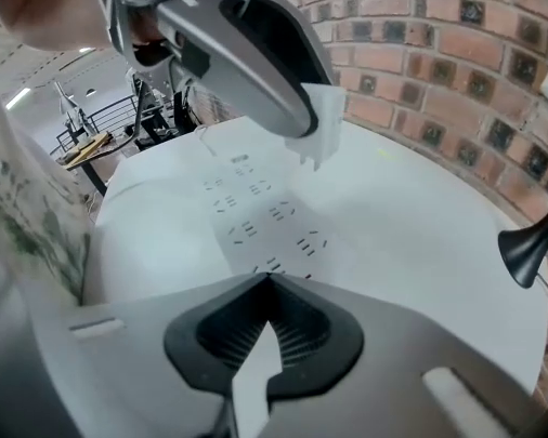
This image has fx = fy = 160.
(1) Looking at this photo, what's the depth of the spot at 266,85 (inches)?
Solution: 2.1 inches
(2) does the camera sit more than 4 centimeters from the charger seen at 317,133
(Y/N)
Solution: Y
